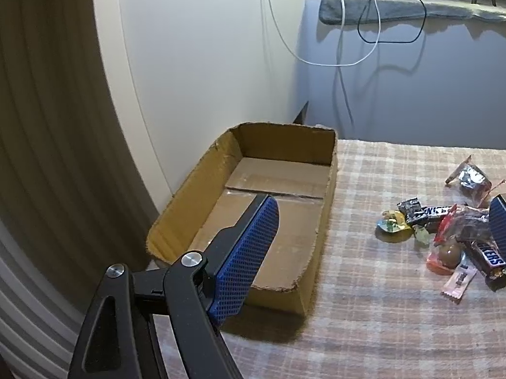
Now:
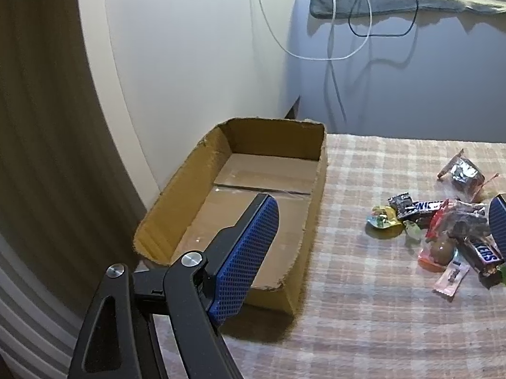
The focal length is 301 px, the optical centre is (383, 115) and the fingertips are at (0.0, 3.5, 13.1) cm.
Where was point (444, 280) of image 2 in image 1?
[452, 282]
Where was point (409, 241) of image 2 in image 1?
[418, 245]
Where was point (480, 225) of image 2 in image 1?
[487, 230]
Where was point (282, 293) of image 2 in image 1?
[295, 294]
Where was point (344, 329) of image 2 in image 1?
[354, 330]
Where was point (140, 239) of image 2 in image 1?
[153, 240]
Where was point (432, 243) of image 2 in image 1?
[440, 247]
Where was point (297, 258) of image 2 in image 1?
[311, 260]
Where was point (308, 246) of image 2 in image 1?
[319, 249]
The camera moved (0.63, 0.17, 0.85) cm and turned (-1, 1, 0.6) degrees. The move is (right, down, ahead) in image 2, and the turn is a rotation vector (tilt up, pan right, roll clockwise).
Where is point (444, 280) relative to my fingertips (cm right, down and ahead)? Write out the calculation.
Same point in image 1: (452, 282)
Lens distortion: too large to triangulate
Estimated depth ≈ 26.8 cm
Right of the camera ≈ 6.2 cm
Down from the camera ≈ 16.7 cm
Offset = (right, down, depth) - fingertips = (6.2, 16.7, 26.8) - (0.0, 3.5, 13.1) = (6.2, 13.2, 13.7) cm
Is that point where the fingertips would close? no
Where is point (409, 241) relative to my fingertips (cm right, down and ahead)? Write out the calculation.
Same point in image 1: (418, 245)
Lens distortion: small
With the camera's turn undone = (418, 245) rotated by (1, -1, -0.6) degrees = (414, 238)
Disparity in x = 414 - 409 = 5 px, too small to triangulate
Estimated depth ≈ 31.7 cm
Right of the camera ≈ 3.0 cm
Down from the camera ≈ 14.2 cm
Offset = (right, down, depth) - fingertips = (3.0, 14.2, 31.7) - (0.0, 3.5, 13.1) = (3.0, 10.7, 18.6) cm
Is that point where the fingertips would close? no
